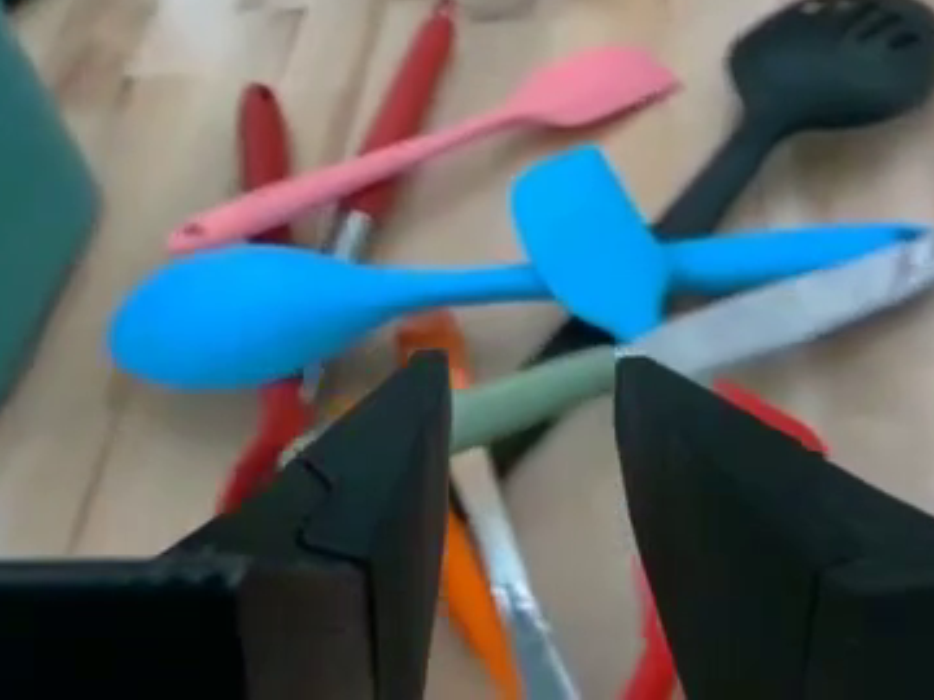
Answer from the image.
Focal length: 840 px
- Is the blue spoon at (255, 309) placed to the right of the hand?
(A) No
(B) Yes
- A
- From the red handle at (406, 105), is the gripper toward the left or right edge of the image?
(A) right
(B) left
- A
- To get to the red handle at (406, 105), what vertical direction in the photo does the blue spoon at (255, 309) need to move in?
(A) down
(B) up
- B
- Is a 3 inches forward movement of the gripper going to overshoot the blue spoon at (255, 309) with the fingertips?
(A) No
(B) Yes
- A
